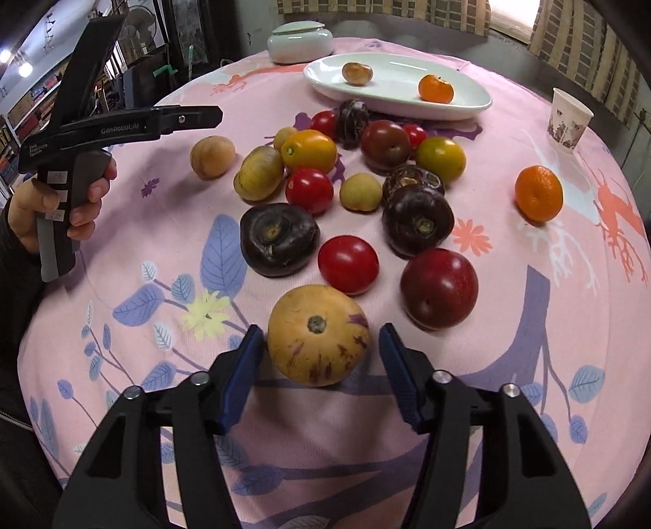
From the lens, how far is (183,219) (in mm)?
179

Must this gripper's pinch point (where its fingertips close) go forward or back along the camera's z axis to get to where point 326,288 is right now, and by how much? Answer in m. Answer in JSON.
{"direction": "back", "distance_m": 0.018}

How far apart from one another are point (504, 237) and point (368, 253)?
0.370 ft

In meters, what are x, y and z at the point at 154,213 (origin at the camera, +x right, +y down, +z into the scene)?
(-0.152, -0.047, 0.186)

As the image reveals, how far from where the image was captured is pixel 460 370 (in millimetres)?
109

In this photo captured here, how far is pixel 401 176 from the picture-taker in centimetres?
15.5

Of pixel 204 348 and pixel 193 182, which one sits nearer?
pixel 204 348

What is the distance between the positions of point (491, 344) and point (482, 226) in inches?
3.35

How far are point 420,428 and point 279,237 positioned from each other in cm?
11.3

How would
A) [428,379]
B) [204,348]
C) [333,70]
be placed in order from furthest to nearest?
[333,70] → [204,348] → [428,379]

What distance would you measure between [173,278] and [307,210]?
0.334 feet

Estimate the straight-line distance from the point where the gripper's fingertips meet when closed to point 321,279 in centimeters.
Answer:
3.2

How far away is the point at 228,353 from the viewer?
0.298ft

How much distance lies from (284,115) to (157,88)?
1.80 metres

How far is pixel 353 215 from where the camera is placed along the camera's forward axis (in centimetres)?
16.4

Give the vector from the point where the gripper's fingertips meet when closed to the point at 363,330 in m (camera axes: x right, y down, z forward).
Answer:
(0.016, -0.010, -0.028)

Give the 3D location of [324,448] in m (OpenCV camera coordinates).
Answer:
(0.001, 0.087, 0.096)

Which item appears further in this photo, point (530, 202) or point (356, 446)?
point (530, 202)

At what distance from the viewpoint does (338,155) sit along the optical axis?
19.8cm

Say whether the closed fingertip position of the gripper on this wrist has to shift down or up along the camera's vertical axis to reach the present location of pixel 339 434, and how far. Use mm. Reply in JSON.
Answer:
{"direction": "down", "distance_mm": 44}

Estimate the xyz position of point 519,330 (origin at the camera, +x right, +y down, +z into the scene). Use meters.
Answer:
(0.120, 0.039, 0.113)

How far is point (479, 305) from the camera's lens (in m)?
0.12

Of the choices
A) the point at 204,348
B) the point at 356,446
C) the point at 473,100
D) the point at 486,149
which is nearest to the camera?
the point at 356,446

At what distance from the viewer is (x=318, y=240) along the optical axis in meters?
0.14

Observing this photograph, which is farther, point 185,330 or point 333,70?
point 333,70

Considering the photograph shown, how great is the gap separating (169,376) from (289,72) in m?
0.45

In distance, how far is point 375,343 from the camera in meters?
0.12
